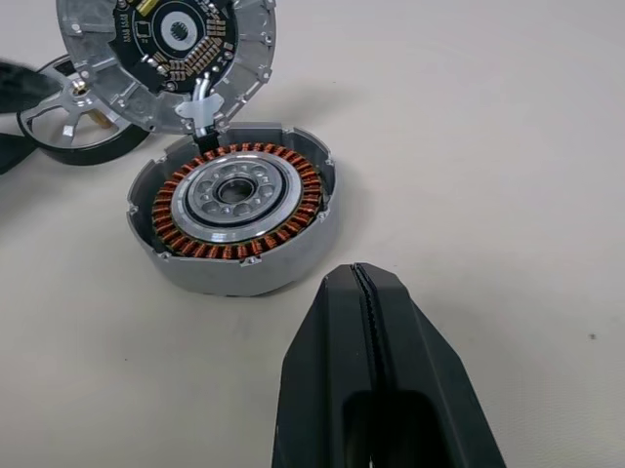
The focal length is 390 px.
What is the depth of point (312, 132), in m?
0.236
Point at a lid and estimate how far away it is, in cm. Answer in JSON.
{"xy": [177, 65], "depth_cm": 17.8}
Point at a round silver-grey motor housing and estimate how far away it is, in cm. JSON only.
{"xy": [202, 207], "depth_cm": 16.9}
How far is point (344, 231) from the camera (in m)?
0.187
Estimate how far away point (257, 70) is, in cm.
19.6
